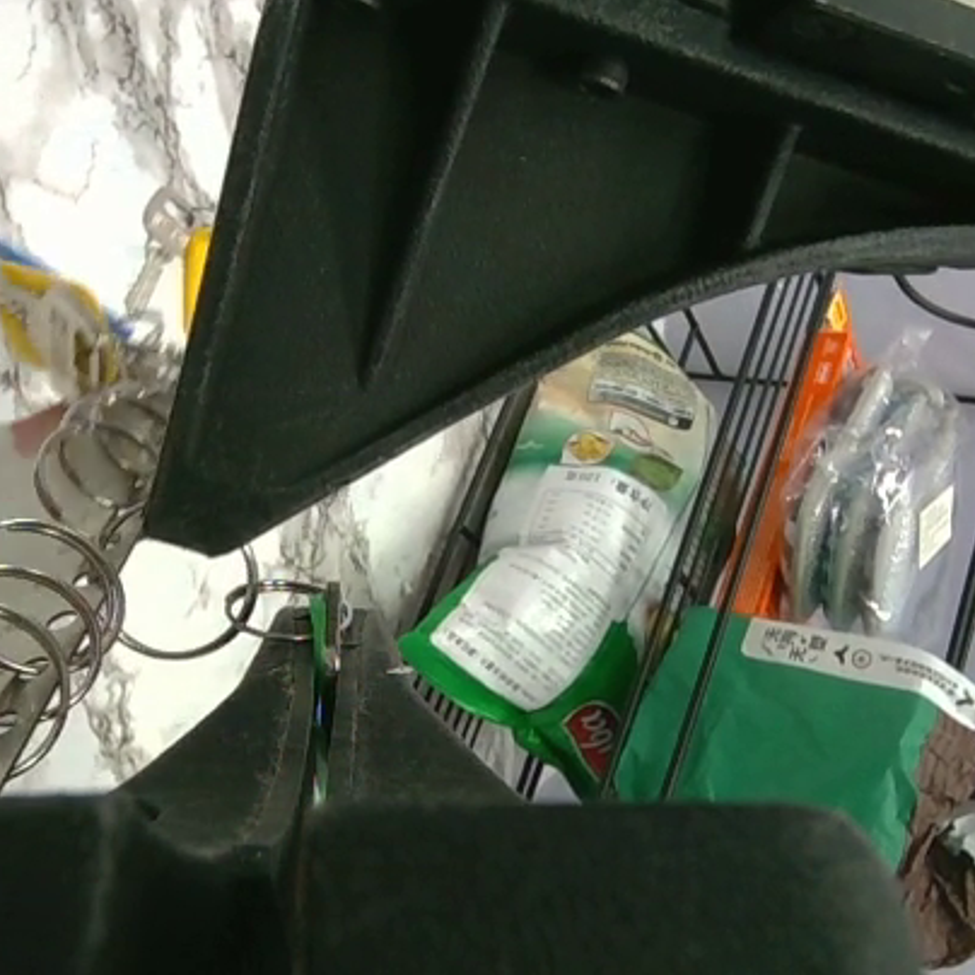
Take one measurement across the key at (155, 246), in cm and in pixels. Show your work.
True span ~ 4.8 cm
Edge pixels: (126, 305), (179, 199)
Span in pixels = sqrt((179 - 126)**2 + (305 - 199)**2) = 119 px
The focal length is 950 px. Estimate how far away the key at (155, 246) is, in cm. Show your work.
Depth = focal length * true span / span in pixels = 950 * 4.8 / 119 = 38.3 cm
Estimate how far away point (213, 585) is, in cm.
41.9
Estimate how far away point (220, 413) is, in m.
0.123
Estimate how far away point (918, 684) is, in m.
0.377
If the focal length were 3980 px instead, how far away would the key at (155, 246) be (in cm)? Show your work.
Depth = focal length * true span / span in pixels = 3980 * 4.8 / 119 = 160.5 cm
